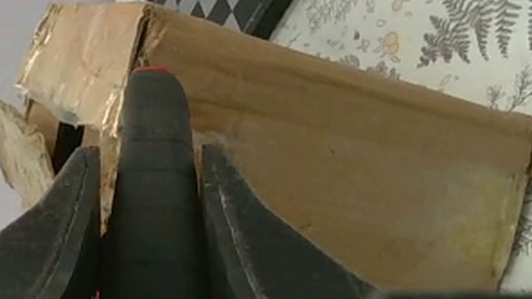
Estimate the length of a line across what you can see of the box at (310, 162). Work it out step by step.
Actual size ≈ 26.8 cm
Edge pixels: (19, 76), (516, 223)
Apparent size = √((516 − 19)² + (223 − 76)²) = 518 px
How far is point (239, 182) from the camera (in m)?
0.124
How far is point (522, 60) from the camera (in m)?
0.367
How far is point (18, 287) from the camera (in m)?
0.078
